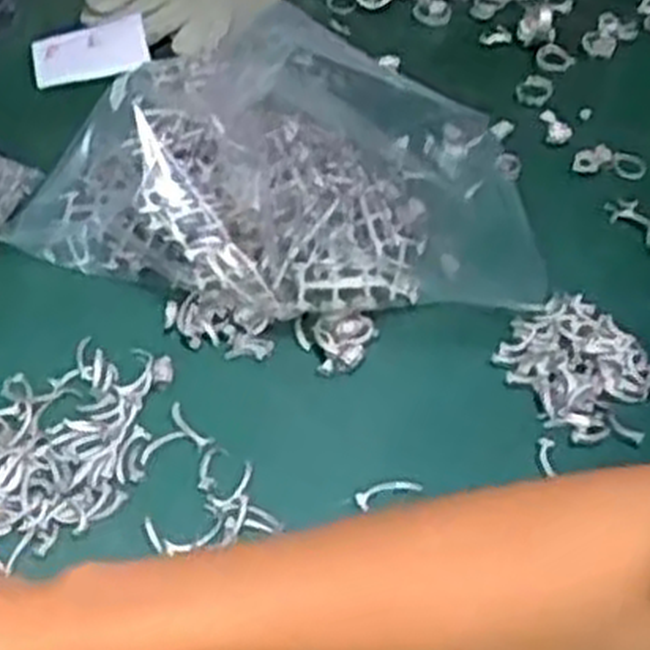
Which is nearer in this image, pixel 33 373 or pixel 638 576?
pixel 638 576

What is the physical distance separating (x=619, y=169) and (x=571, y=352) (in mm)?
152

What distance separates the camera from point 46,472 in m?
0.498

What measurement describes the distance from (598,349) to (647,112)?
7.93 inches

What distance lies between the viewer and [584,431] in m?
0.527

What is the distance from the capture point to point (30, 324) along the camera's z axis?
56.1 centimetres

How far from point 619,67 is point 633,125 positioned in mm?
73

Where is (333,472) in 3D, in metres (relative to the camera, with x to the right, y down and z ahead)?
(0.004, 0.068, 0.503)

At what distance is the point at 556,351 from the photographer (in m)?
0.556

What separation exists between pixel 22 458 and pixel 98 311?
3.89 inches

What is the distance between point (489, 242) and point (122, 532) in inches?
9.39

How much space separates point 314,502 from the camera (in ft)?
1.623

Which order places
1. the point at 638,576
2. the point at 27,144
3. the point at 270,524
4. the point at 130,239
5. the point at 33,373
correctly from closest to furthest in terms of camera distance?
1. the point at 638,576
2. the point at 270,524
3. the point at 33,373
4. the point at 130,239
5. the point at 27,144

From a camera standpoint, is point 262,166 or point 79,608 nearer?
point 79,608

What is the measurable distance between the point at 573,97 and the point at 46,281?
34.4 cm

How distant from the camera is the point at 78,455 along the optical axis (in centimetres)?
50.6

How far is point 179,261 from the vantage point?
1.856ft

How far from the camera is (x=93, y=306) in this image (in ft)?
1.874

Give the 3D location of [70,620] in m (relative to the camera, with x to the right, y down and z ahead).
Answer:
(-0.087, 0.101, 0.369)

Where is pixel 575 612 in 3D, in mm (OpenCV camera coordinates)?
(79, 92, 355)

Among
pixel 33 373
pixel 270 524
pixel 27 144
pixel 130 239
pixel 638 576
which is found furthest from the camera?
pixel 27 144

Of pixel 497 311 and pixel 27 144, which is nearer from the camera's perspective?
pixel 497 311

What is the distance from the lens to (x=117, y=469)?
500mm
